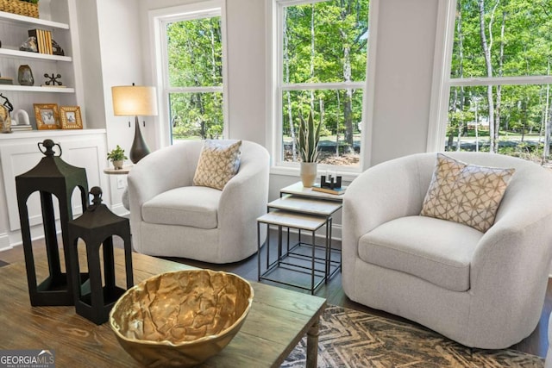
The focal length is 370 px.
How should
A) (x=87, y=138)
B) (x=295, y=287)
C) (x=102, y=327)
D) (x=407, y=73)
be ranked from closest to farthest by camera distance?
(x=102, y=327)
(x=295, y=287)
(x=407, y=73)
(x=87, y=138)

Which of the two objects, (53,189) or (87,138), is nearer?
(53,189)

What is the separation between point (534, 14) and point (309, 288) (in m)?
2.35

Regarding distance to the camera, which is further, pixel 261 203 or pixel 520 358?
pixel 261 203

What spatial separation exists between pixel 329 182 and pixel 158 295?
5.94 ft

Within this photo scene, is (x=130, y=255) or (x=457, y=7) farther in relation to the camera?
(x=457, y=7)

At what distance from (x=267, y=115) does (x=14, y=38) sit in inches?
94.0

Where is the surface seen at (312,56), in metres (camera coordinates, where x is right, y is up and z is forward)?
(0.32, 1.12, 3.29)

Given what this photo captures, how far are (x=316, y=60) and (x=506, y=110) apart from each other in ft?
5.02

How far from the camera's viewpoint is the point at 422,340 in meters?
1.84

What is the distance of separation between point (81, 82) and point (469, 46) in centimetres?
350

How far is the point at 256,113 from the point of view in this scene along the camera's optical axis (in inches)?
137

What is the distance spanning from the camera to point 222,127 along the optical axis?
12.6 feet

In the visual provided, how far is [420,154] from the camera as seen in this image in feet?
8.37

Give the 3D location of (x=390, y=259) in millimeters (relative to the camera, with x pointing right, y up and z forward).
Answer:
(591, -393, 1935)

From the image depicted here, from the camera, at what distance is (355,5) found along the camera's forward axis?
3061mm

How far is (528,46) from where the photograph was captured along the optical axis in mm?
2525

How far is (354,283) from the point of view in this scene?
6.97ft

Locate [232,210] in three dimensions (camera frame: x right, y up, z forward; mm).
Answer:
(-301, -185, 2582)

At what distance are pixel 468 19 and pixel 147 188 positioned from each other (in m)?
2.64

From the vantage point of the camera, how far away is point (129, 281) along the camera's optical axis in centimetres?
126

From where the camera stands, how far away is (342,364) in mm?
1673

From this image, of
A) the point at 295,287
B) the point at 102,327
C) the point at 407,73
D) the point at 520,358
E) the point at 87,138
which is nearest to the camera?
the point at 102,327
